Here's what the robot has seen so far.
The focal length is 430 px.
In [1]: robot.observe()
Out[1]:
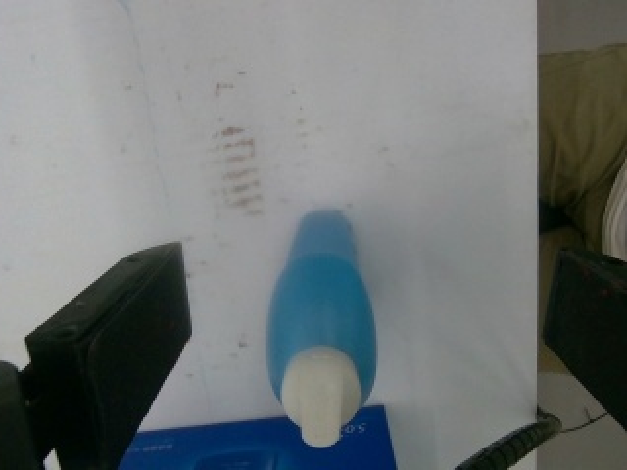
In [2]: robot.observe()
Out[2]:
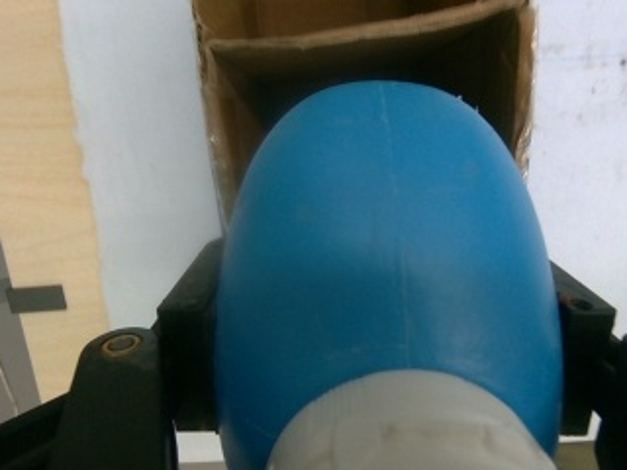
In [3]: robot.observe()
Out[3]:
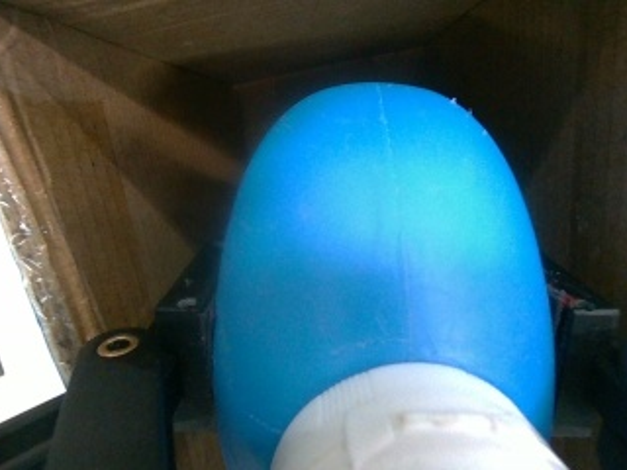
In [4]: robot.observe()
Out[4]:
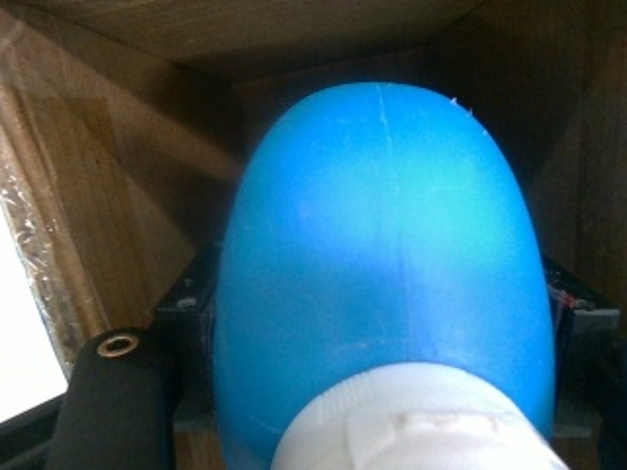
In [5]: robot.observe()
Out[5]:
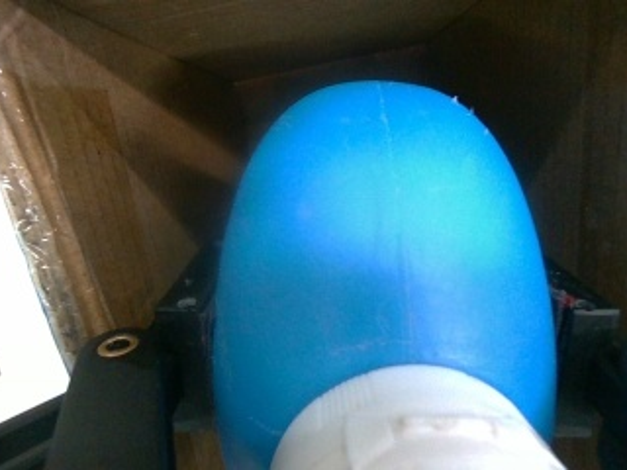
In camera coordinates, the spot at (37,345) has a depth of 270 mm.
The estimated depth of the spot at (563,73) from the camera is 95 mm.
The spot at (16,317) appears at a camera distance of 267 mm.
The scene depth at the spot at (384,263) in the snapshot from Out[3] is 64 mm.
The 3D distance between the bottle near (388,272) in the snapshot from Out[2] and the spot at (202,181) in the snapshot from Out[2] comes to 269 mm.
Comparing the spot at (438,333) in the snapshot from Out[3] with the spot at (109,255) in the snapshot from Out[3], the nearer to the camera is the spot at (438,333) in the snapshot from Out[3].
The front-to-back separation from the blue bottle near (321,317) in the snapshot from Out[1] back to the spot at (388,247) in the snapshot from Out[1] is 162 mm.
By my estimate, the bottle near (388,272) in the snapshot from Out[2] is 66 mm from the camera.
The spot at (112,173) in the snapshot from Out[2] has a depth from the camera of 314 mm.
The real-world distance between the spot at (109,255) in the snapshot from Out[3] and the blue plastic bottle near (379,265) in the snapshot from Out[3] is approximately 54 mm.
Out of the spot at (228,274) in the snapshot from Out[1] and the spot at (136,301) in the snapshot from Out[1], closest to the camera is the spot at (136,301) in the snapshot from Out[1].
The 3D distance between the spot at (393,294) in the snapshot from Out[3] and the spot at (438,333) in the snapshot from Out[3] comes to 9 mm.
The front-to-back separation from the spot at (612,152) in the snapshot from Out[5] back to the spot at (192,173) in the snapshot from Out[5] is 47 mm.
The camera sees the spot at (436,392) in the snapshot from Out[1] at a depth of 386 mm.
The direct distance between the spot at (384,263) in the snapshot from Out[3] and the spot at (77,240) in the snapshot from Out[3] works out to 53 mm.
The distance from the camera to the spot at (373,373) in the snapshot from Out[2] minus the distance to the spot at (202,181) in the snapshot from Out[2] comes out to -253 mm.
